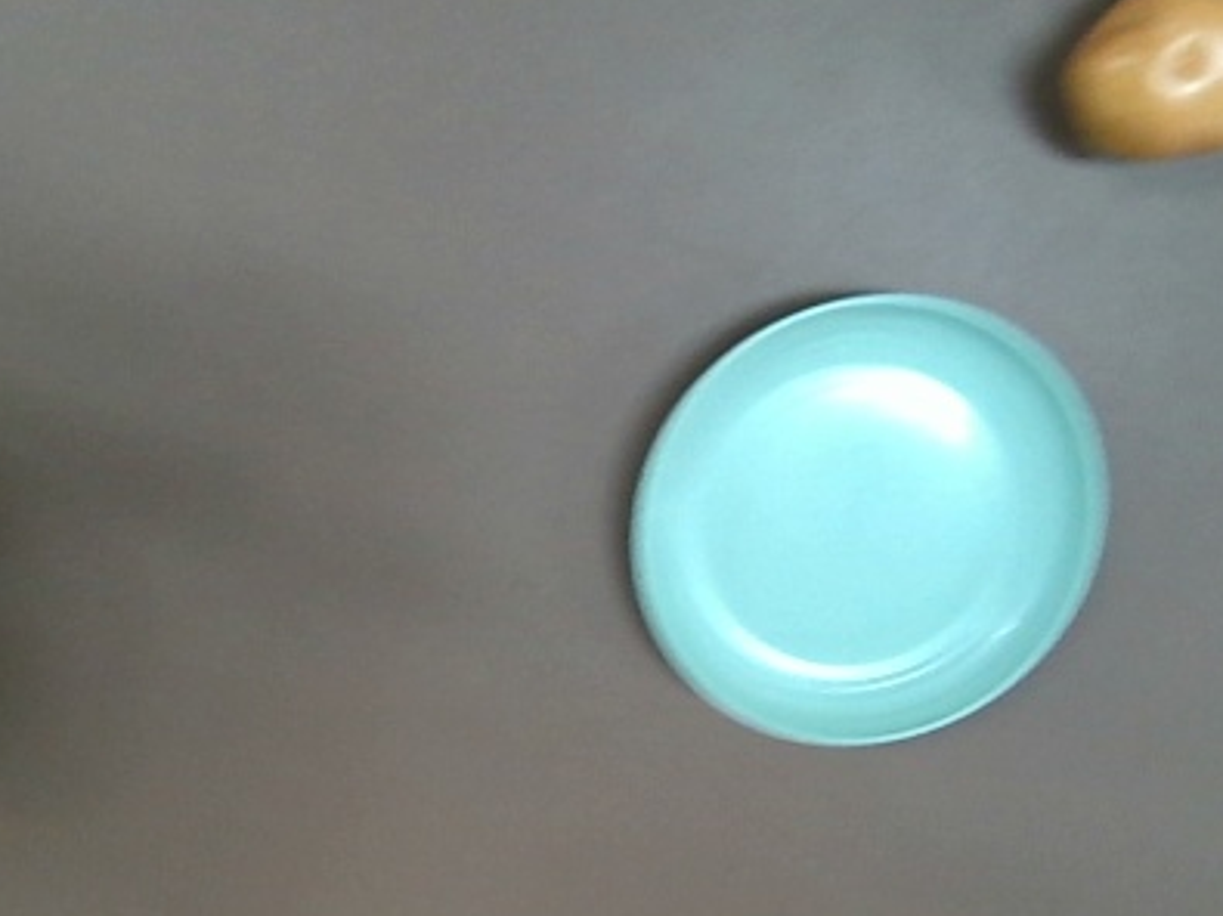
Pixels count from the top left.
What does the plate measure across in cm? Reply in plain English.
Measured across, the plate comes to 20 cm.

